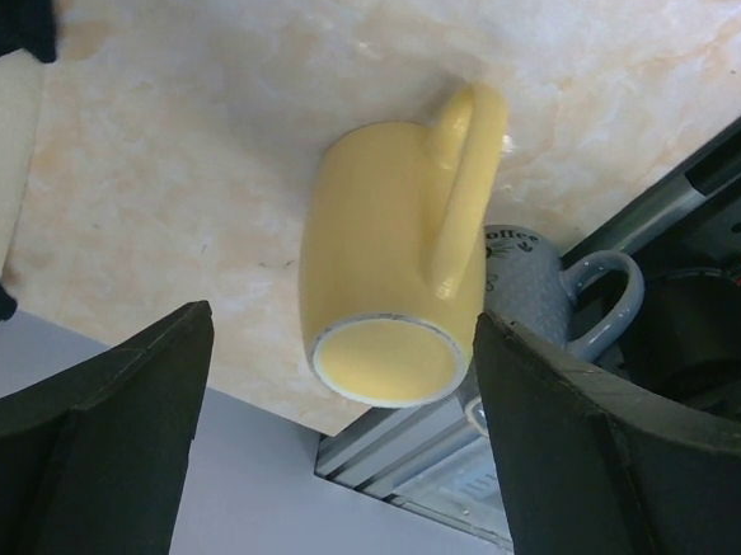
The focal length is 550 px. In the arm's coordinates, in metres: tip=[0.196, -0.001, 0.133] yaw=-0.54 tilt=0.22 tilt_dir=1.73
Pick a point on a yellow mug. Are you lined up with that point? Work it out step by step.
Yellow mug: at (390, 257)
Going straight down, the gripper lands at: (376, 124)
Offset right in the picture ~ 0.013 m
Offset up in the picture ~ -0.011 m
Picture right, in the arm's axes = (cos(yaw), sin(yaw)) = (cos(-0.54), sin(-0.54)) = (0.858, -0.514)
Picture up, in the arm's axes = (-sin(yaw), cos(yaw)) = (0.514, 0.858)
Move = offset right * picture right + offset up * picture up = 0.013 * (0.858, -0.514) + (-0.011) * (0.514, 0.858) = (0.005, -0.016) m
New position = tip + move = (0.196, -0.001) + (0.005, -0.016) = (0.201, -0.017) m
Length of the move = sqrt(0.005**2 + (-0.016)**2) = 0.017 m
Lined up (within 0.02 m)? 0.017 < 0.02, so yes
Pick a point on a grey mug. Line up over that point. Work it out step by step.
Grey mug: at (533, 291)
Going straight down, the gripper lands at: (376, 124)
Offset right in the picture ~ 0.077 m
Offset up in the picture ~ -0.064 m
Picture right, in the arm's axes = (cos(yaw), sin(yaw)) = (cos(-0.54), sin(-0.54)) = (0.858, -0.514)
Picture up, in the arm's axes = (-sin(yaw), cos(yaw)) = (0.514, 0.858)
Move = offset right * picture right + offset up * picture up = 0.077 * (0.858, -0.514) + (-0.064) * (0.514, 0.858) = (0.033, -0.094) m
New position = tip + move = (0.196, -0.001) + (0.033, -0.094) = (0.229, -0.095) m
Length of the move = sqrt(0.033**2 + (-0.094)**2) = 0.100 m
Lined up to begin with (within 0.02 m)? 0.100 >= 0.02, so no
